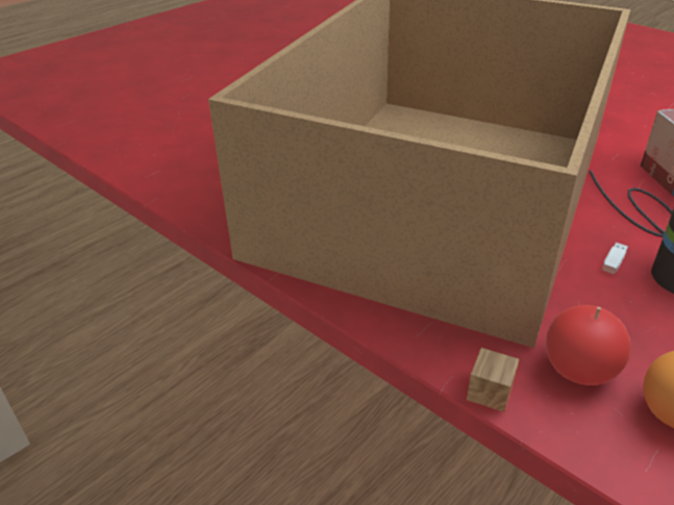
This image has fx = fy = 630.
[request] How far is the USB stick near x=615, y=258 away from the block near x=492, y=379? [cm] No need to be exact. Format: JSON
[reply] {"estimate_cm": 23}
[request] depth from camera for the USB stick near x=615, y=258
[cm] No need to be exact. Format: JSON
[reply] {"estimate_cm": 61}
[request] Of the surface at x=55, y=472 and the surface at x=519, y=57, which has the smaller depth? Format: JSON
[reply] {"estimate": "surface at x=519, y=57"}
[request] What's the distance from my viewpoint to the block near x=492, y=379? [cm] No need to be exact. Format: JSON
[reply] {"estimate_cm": 47}
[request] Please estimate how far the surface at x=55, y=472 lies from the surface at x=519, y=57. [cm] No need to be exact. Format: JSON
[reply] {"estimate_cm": 139}
